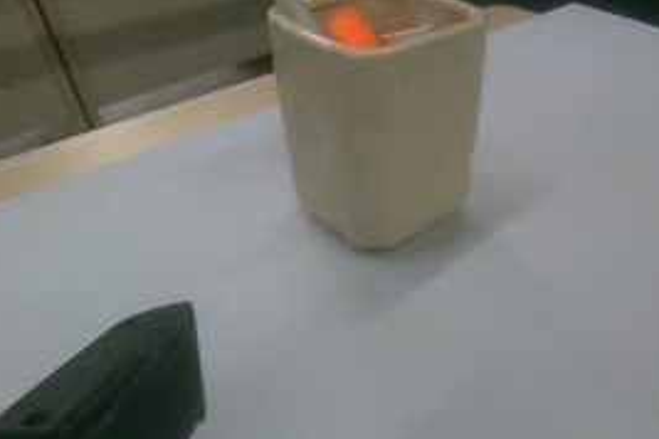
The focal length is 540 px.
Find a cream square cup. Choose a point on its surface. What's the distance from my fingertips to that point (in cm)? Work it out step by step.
Where the fingertips would meet: pixel (431, 326), depth ≈ 11.4 cm
Cream square cup: pixel (378, 104), depth ≈ 22.2 cm
Ahead = object depth - fingertip depth = 22.2 - 11.4 = 10.8 cm
Right of the fingertips ≈ -1.2 cm
Down from the fingertips ≈ -8.5 cm
Distance = sqrt(ahead^2 + right^2 + down^2) = sqrt(10.8^2 + (-1.2)^2 + (-8.5)^2) = 13.8 cm
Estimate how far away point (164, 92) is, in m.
1.64
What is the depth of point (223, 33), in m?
1.52
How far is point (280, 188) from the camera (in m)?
0.33
